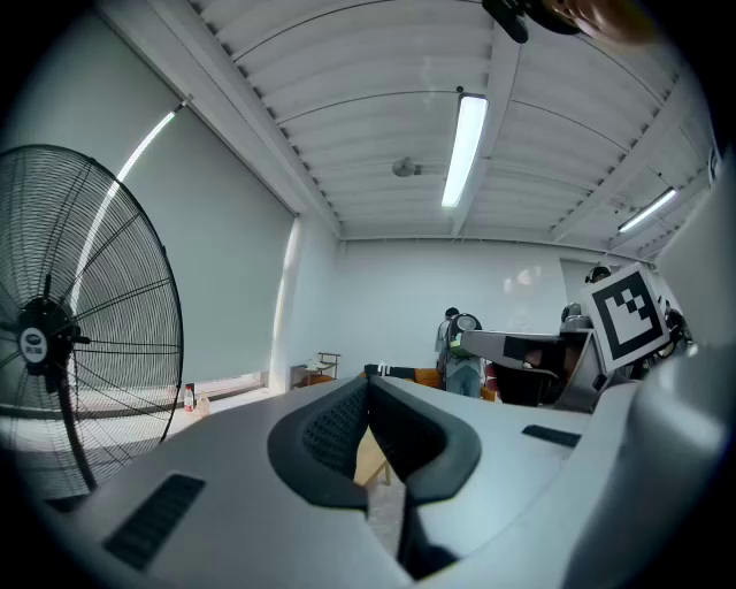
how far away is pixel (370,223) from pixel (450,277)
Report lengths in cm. approx 164.9 cm
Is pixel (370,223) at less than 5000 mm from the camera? Yes
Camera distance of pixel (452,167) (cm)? Roughly 124.2 cm from the viewpoint.
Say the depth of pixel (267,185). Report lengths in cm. Maybe 159.7 cm.
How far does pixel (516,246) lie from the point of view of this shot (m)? About 2.581 m.
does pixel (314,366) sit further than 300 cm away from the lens No
